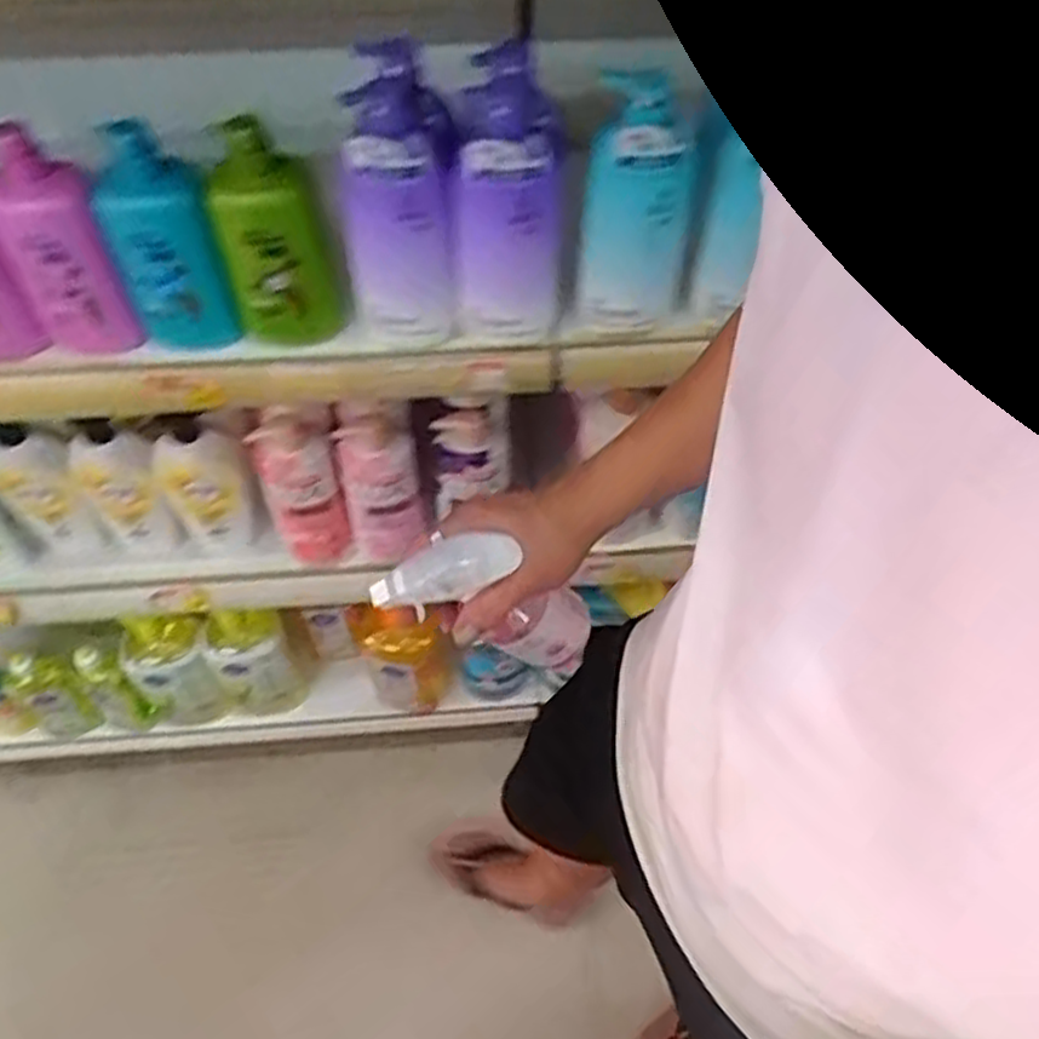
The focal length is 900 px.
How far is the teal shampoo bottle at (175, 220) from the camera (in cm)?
76.2
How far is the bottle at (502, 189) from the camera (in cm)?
77.0
